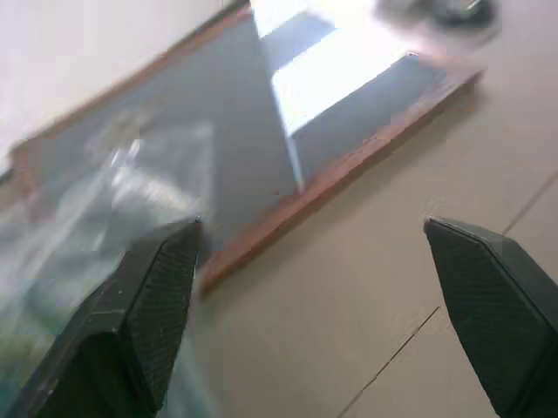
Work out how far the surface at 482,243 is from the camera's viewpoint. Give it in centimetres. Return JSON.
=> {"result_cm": 7.7}
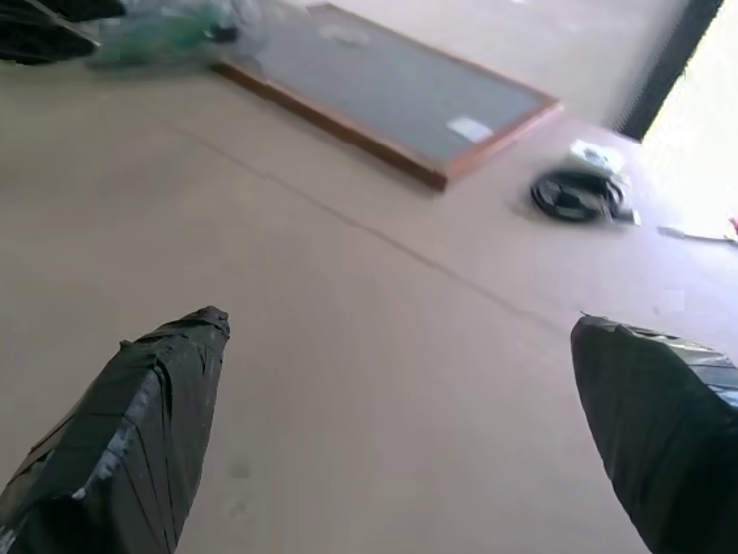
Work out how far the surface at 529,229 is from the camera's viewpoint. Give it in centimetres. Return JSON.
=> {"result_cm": 38.5}
